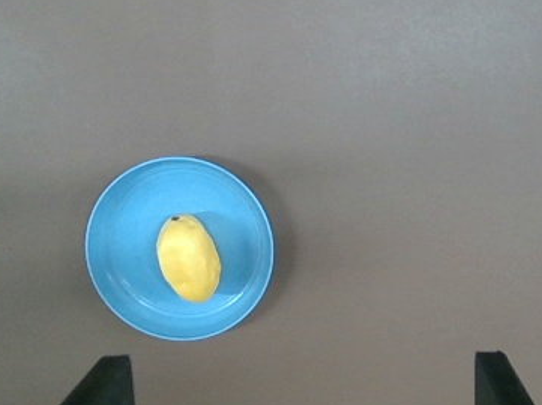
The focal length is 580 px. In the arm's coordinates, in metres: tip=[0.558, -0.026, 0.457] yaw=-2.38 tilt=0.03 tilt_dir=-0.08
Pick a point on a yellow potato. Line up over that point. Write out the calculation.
Yellow potato: pixel (191, 266)
Where the gripper would land: (336, 167)
Gap right in the picture: about -0.144 m
Gap up in the picture: about -0.090 m
Picture right, in the arm's axes = (cos(yaw), sin(yaw)) = (cos(-2.38), sin(-2.38)) = (-0.724, -0.690)
Picture up, in the arm's axes = (-sin(yaw), cos(yaw)) = (0.690, -0.724)
Move = gap right * picture right + gap up * picture up = -0.144 * (-0.724, -0.690) + (-0.090) * (0.690, -0.724) = (0.042, 0.165) m
Goal = tip + move = (0.558, -0.026) + (0.042, 0.165) = (0.600, 0.139) m
Distance to move = sqrt(0.042^2 + 0.165^2) = 0.170 m
Lined up to begin with (within 0.02 m)? 0.170 >= 0.02, so no
